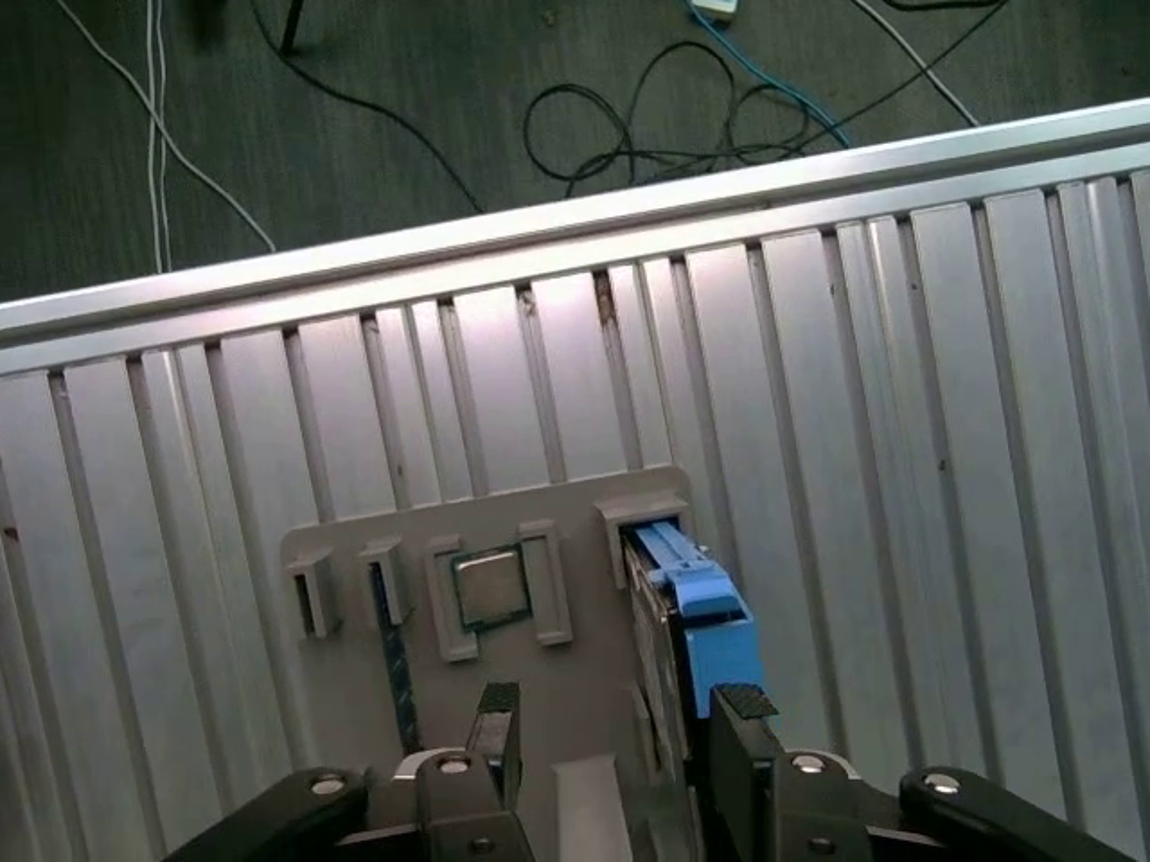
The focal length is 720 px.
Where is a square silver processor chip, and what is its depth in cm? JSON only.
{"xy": [493, 597], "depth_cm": 34.9}
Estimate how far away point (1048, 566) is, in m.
0.374
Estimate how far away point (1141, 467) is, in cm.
37.5
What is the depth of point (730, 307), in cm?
36.6
